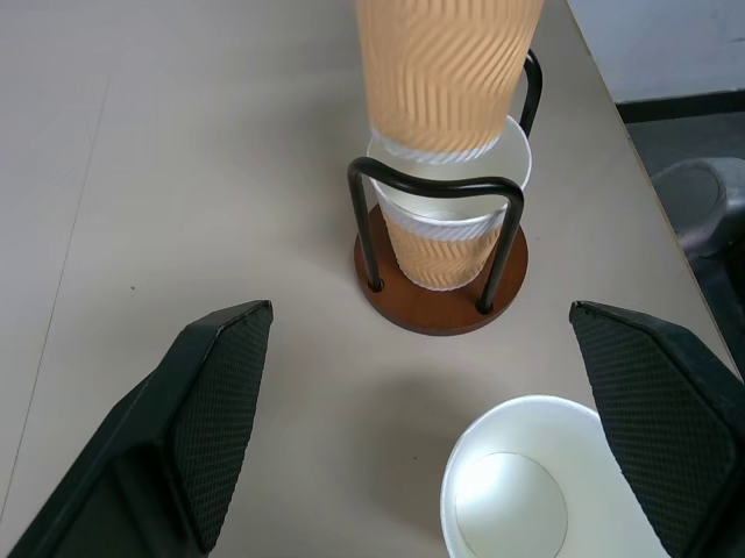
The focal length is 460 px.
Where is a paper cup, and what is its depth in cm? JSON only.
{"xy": [444, 61], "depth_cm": 14.1}
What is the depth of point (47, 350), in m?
0.288
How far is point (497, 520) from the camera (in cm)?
22.2
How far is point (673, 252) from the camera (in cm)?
28.2
